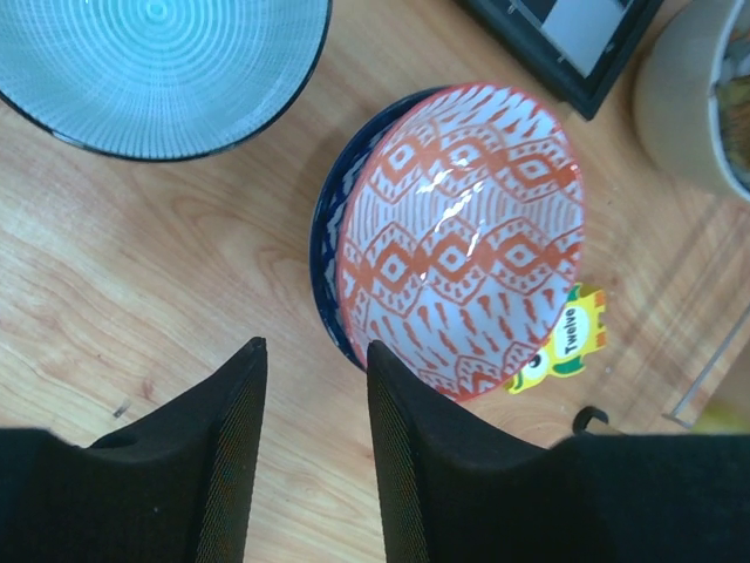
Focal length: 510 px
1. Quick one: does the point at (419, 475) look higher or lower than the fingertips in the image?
In the image, the point at (419, 475) appears lower than the fingertips.
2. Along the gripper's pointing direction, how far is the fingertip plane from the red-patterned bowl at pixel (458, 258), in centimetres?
Something like 7.9cm.
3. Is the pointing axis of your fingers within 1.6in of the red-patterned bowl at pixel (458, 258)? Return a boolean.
false
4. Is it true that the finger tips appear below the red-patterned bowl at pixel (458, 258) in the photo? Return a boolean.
True.
